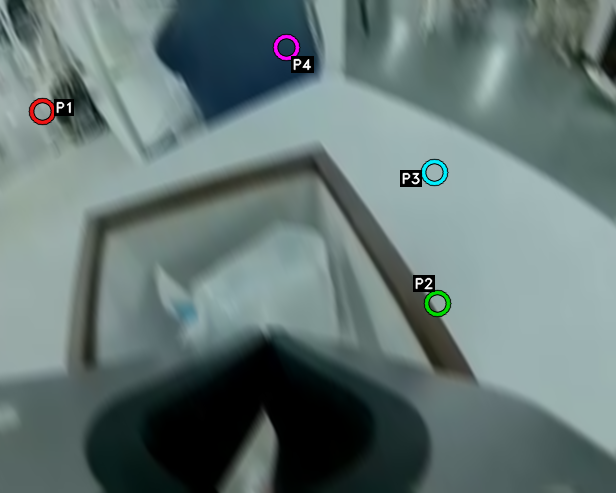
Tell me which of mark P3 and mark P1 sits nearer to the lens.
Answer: mark P3
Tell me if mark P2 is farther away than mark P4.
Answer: Nope.
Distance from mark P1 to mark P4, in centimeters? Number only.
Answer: 218.5
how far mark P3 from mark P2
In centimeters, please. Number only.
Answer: 12.3
